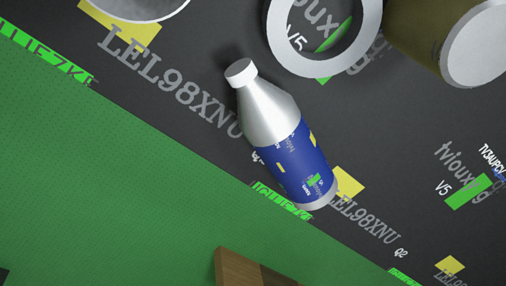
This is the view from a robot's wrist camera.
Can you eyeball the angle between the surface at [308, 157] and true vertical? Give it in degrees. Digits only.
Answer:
59
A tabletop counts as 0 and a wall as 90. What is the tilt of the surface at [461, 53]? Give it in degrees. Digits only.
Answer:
0
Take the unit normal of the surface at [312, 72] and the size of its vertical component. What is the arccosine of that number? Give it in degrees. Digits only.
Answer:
0
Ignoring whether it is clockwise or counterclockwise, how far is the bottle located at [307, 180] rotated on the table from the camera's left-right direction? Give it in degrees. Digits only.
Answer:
61
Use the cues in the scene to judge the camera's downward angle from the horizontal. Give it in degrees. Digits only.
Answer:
55
